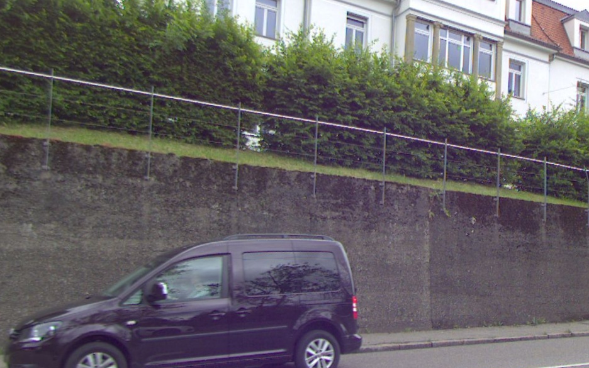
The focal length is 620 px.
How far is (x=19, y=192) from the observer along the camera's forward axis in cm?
1060

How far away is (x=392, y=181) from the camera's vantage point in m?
13.5

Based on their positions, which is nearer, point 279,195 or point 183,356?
point 183,356

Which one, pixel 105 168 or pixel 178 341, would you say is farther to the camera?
pixel 105 168

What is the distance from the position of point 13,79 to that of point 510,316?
461 inches

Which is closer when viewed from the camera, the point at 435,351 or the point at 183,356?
the point at 183,356

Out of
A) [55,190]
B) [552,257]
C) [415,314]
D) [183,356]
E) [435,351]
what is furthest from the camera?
[552,257]

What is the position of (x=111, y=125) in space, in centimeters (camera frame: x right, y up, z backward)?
(-393, 119, -1448)

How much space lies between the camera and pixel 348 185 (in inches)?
508

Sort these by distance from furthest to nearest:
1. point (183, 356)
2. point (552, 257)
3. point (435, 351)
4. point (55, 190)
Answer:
point (552, 257) > point (55, 190) > point (435, 351) > point (183, 356)

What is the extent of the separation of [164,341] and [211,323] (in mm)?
585

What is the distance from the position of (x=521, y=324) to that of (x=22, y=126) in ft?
36.1

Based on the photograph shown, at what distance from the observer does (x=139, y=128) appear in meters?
14.6

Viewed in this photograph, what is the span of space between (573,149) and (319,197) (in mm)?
10428

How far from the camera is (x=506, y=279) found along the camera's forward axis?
14.1 m

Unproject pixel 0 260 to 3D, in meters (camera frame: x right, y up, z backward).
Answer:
(-4.50, -1.18, -10.27)

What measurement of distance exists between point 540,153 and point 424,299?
8.36 metres

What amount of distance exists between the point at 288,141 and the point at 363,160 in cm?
207

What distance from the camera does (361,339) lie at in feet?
27.0

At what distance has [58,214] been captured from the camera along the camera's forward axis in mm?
10716

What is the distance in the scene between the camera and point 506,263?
561 inches

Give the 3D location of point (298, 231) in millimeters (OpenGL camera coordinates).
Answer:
(100, -889, -12238)

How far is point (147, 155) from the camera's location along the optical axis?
11489 mm
